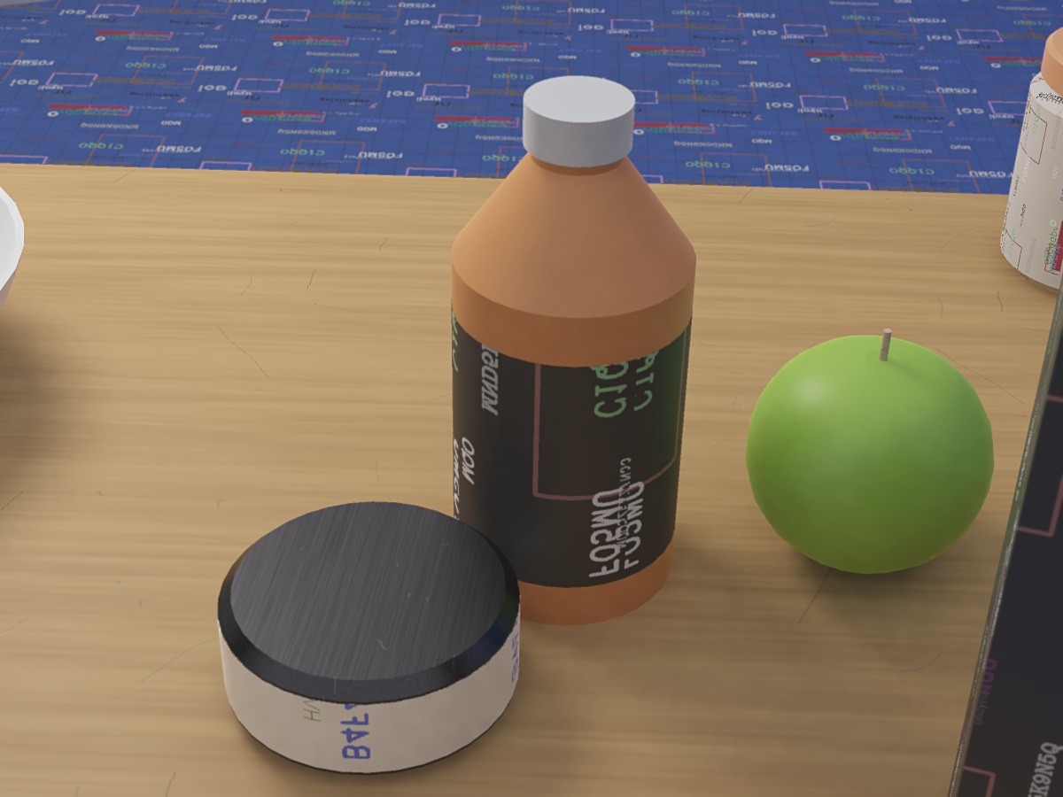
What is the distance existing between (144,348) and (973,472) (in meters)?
0.31

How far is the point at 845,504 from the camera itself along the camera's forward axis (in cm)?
50.4

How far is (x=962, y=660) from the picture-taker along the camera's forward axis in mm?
511

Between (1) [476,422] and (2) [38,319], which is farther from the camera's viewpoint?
(2) [38,319]

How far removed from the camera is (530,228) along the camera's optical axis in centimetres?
46.3

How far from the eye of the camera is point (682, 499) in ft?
1.88

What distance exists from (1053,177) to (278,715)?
1.244ft

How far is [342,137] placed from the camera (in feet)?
9.60

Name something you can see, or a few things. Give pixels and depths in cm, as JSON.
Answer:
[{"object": "bottle", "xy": [572, 361], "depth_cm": 46.7}]

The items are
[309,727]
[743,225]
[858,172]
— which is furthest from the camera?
[858,172]

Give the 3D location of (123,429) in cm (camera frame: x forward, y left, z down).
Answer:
(60.2, 14.3, 1.1)

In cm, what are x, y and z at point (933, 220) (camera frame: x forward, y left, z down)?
(74.1, -17.4, -7.7)

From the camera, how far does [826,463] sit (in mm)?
504

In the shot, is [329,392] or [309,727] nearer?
[309,727]

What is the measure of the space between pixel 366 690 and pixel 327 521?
0.233 ft

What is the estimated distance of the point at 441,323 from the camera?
0.66 m

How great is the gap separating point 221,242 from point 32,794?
1.006 feet

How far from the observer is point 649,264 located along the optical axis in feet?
1.53
